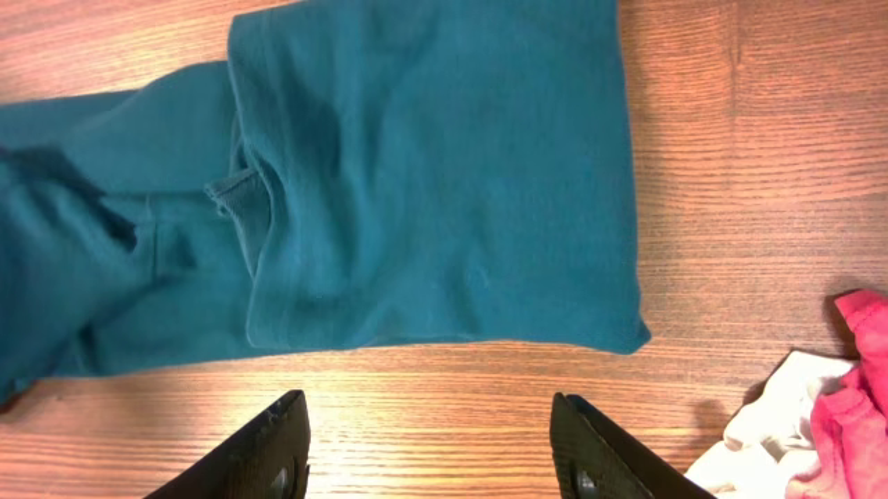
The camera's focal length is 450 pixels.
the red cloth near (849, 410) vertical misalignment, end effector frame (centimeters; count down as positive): 9
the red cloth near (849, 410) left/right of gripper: right
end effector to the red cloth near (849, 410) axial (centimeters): 9
